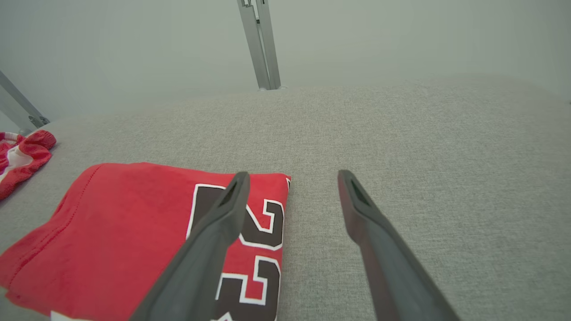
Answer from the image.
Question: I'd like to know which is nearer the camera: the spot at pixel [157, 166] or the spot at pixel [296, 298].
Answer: the spot at pixel [296, 298]

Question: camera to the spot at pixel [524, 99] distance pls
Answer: 0.301 m

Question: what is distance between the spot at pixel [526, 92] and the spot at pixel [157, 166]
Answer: 0.508 m

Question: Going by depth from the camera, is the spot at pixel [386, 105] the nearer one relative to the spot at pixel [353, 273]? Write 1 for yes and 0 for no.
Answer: 0

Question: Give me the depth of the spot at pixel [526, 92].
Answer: 0.314 m

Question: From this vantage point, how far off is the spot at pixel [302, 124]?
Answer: 0.307 m

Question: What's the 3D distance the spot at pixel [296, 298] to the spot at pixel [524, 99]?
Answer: 0.415 m

